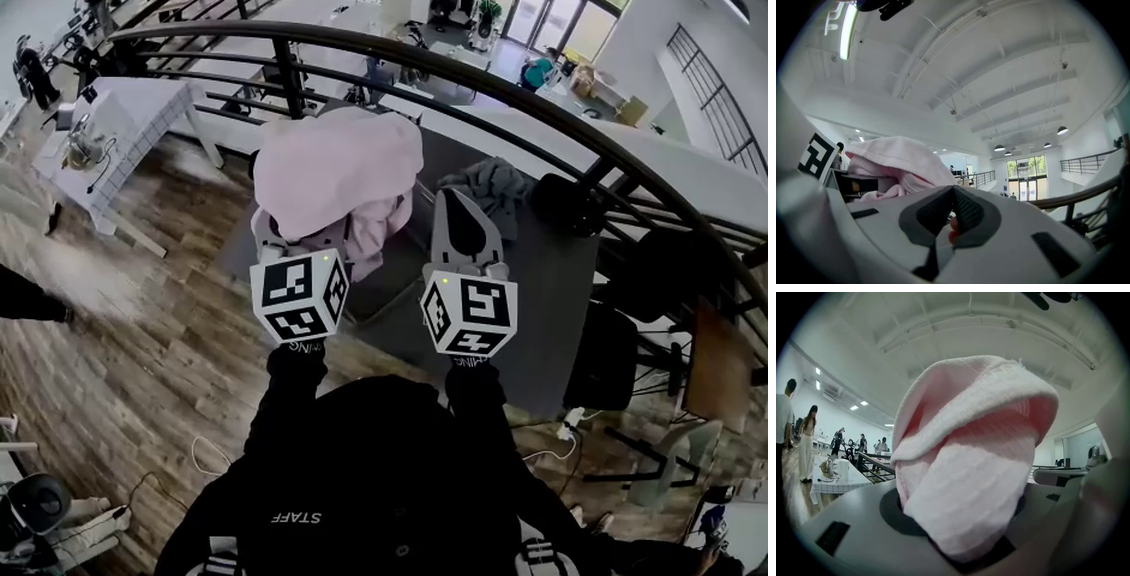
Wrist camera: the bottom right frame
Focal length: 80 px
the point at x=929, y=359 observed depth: 176 centimetres
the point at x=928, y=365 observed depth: 197 centimetres
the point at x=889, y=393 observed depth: 185 centimetres
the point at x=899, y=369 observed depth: 188 centimetres
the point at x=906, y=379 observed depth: 226 centimetres
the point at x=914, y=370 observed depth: 216 centimetres
